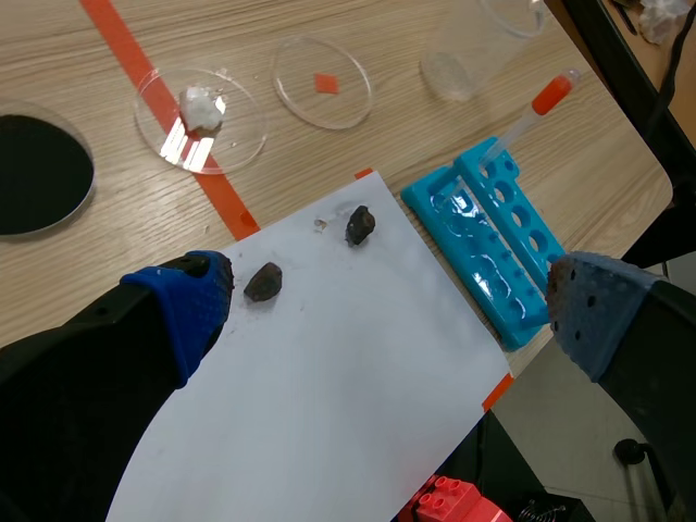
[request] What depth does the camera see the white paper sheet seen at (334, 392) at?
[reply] The camera is separated from the white paper sheet seen at (334, 392) by 29.0 centimeters.
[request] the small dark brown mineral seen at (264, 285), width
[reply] The true width of the small dark brown mineral seen at (264, 285) is 2.7 centimeters.
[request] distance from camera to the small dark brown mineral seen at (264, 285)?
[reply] Seen from the camera, the small dark brown mineral seen at (264, 285) lies at a depth of 27.6 centimeters.
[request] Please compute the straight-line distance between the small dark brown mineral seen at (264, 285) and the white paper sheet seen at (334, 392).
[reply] The distance from the small dark brown mineral seen at (264, 285) to the white paper sheet seen at (334, 392) is 8.6 centimeters.
